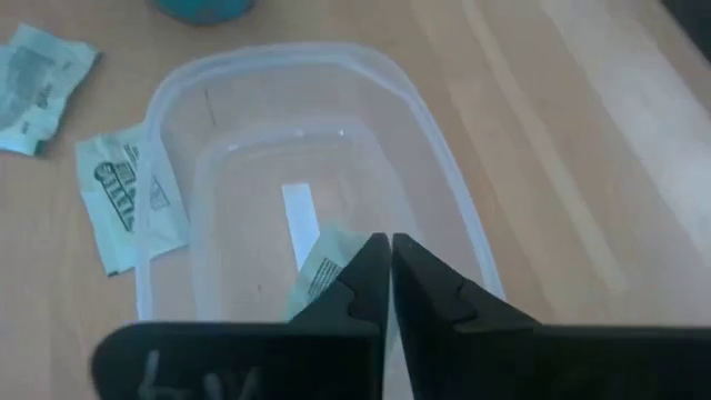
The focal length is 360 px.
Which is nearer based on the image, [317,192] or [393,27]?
[317,192]

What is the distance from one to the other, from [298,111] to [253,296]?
80 millimetres

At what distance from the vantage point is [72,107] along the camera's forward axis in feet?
0.516

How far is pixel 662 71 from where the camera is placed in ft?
0.760

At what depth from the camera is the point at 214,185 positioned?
0.153m

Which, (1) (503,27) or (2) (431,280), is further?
(1) (503,27)

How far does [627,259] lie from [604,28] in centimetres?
16.3

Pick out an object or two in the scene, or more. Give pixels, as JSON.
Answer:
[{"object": "clear plastic bin", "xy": [306, 189]}]

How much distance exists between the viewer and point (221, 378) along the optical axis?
0.033 metres

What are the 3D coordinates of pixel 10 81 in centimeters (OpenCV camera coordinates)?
(-15.0, -5.1, 15.5)

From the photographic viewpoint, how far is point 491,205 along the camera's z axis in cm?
17.2

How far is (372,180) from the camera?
0.160 metres

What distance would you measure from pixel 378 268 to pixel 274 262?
0.069m

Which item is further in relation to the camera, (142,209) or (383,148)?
(383,148)

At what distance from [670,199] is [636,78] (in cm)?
8.4

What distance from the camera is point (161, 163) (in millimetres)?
153

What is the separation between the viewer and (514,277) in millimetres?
160

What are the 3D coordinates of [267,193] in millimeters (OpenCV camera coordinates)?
(-37, -2, 152)
